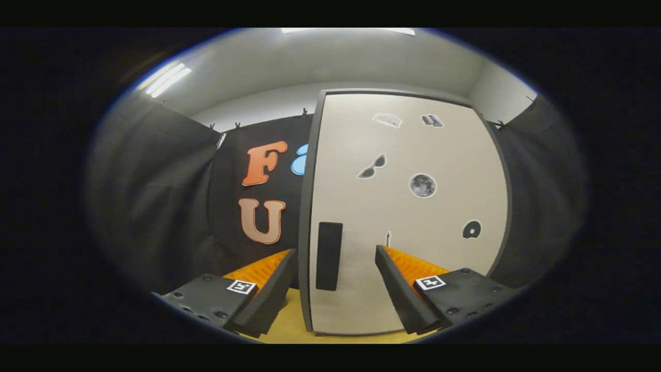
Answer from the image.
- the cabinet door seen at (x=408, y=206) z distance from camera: 252 millimeters
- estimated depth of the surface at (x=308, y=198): 281 millimeters
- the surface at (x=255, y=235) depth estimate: 816 millimeters
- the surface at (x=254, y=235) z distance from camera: 817 millimeters
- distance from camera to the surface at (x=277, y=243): 788 millimeters
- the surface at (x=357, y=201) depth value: 267 millimeters
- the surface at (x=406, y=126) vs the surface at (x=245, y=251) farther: the surface at (x=245, y=251)
